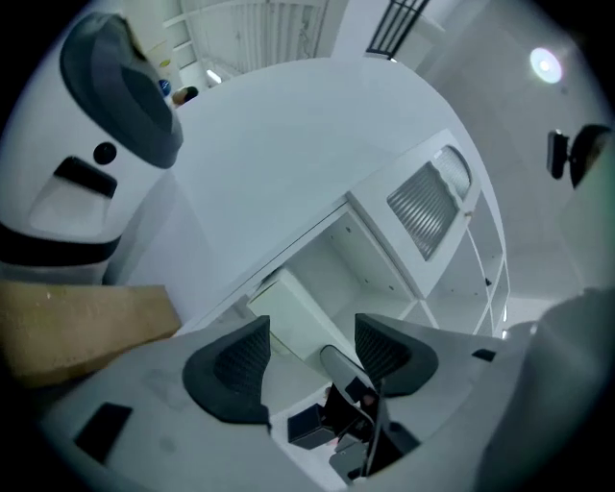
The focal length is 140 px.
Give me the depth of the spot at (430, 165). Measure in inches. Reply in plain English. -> The spot at (430, 165) sits 12.0 inches from the camera.
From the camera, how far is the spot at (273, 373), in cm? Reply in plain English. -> Seen from the camera, the spot at (273, 373) lies at a depth of 42.5 centimetres.
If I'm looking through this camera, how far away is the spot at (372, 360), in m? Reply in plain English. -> The estimated depth of the spot at (372, 360) from the camera is 0.063 metres.
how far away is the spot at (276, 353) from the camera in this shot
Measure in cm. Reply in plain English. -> Along the camera's viewing axis, the spot at (276, 353) is 43.4 centimetres out.
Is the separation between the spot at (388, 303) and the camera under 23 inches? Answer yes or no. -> Yes
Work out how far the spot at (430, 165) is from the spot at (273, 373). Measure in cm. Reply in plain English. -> Between the spot at (430, 165) and the spot at (273, 373), the distance is 84.8 centimetres.
